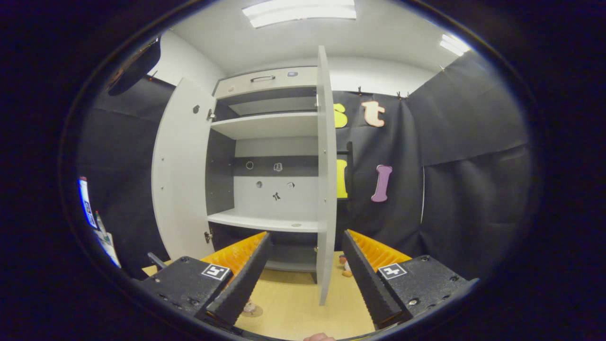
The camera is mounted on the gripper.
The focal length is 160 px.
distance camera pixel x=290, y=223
roughly 59.0 centimeters

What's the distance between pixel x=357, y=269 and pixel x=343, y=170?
roughly 94.7 centimeters

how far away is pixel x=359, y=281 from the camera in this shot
roughly 8.0 centimeters

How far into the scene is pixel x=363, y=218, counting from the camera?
roughly 102.2 centimeters

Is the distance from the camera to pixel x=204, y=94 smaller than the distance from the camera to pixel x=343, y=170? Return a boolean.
true

